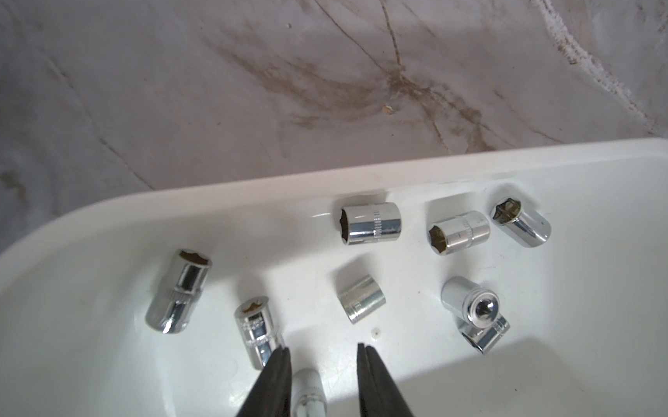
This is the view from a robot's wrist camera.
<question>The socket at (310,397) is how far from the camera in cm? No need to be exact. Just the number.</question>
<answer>12</answer>
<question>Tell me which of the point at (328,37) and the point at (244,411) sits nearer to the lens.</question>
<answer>point at (244,411)</answer>
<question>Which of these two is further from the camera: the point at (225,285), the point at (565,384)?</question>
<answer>point at (565,384)</answer>
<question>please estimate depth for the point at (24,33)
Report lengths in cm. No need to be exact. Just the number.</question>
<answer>9</answer>
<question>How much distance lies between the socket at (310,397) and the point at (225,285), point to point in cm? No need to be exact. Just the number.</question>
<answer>6</answer>
